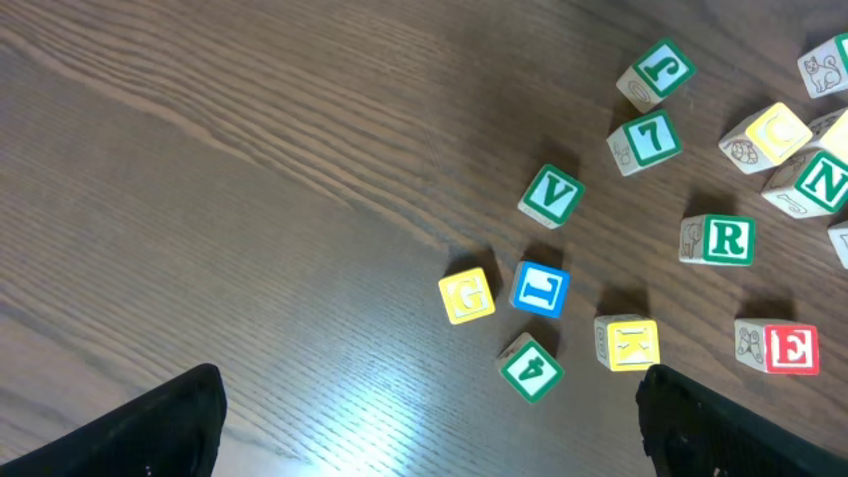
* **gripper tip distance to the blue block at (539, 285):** 0.190m
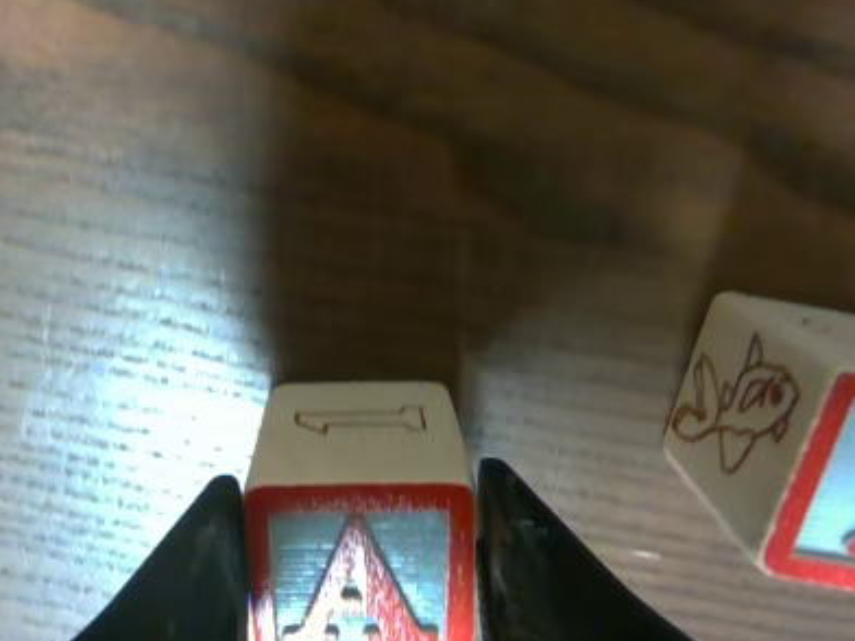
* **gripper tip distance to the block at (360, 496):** 0.012m
